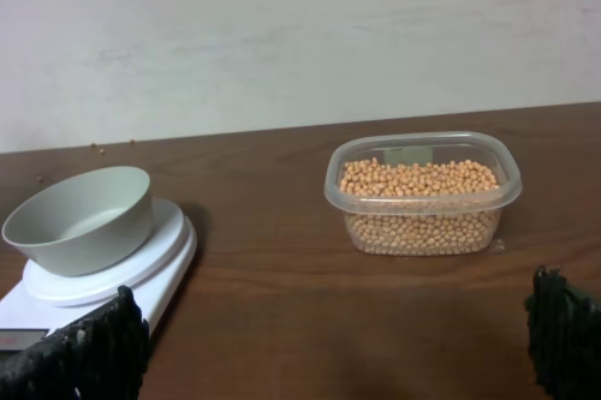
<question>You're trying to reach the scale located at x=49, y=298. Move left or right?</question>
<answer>left</answer>
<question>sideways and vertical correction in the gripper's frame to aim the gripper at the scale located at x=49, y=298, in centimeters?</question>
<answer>22.2 cm to the left and 14.3 cm down</answer>
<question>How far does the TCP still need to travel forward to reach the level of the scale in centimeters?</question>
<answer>approx. 17.0 cm</answer>
